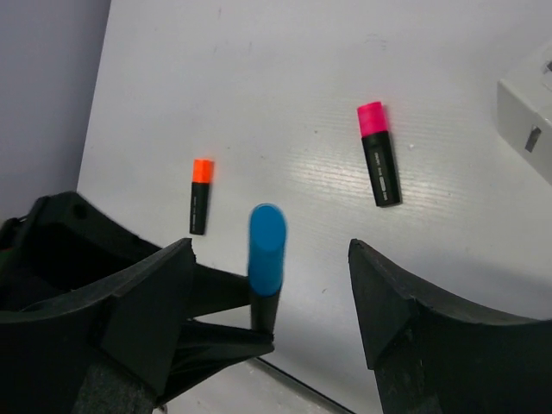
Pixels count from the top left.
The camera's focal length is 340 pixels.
In this photo, of the pink-capped highlighter at [376, 140] and the orange-capped highlighter at [203, 167], the one closer to the camera is the pink-capped highlighter.
The pink-capped highlighter at [376, 140] is roughly 2.6 cm across.
The longest side of the pink-capped highlighter at [376, 140] is approximately 10.4 cm.
